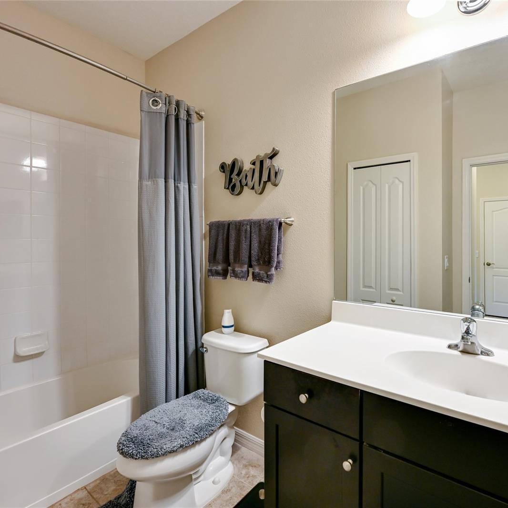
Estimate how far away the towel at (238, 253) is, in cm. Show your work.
Edge pixels: (240, 219), (239, 280)
Real size ≈ 36.3 cm
Size in the image = √((240 − 239)² + (280 − 219)²) = 61 px
Focal length ≈ 300 px
Depth = focal length × real size ÷ size in the image = 300 × 36.3 ÷ 61 = 178.5 cm
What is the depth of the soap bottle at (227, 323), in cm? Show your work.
Edge pixels: (228, 309), (228, 334)
Real size ≈ 15.5 cm
Size in the image = 334 − 309 = 25 px
Depth = focal length × real size ÷ size in the image = 300 × 15.5 ÷ 25 = 186.0 cm
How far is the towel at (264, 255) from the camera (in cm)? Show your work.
Edge pixels: (266, 218), (265, 283)
Real size ≈ 36.3 cm
Size in the image = √((266 − 265)² + (283 − 218)²) = 65 px
Depth = focal length × real size ÷ size in the image = 300 × 36.3 ÷ 65 = 167.5 cm
